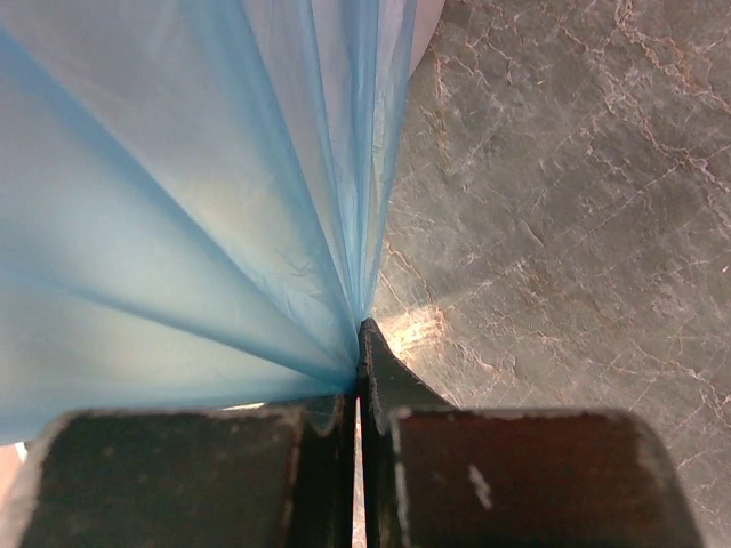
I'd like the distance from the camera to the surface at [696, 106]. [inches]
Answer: 5.8 in
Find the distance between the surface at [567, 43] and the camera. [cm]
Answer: 16.0 cm
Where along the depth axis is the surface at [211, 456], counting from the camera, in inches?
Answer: 1.2 in
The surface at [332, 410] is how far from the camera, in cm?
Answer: 7.6 cm
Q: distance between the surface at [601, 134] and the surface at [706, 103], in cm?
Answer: 3.1 cm
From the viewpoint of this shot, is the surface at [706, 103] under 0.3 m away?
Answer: yes
